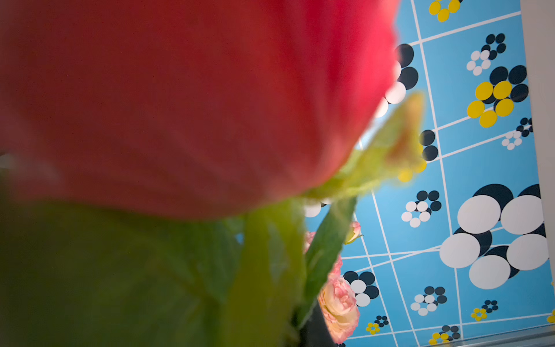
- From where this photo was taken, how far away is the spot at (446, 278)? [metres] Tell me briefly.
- Close to 0.494 m.
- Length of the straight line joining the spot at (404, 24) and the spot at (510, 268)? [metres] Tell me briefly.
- Close to 0.593 m.
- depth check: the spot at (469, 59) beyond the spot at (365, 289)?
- nope
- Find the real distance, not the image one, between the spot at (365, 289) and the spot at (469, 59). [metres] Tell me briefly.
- About 0.548 m, straight-line.
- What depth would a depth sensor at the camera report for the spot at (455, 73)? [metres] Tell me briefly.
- Looks like 0.388 m.
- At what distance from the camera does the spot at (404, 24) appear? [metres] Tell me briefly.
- Roughly 0.376 m from the viewpoint.
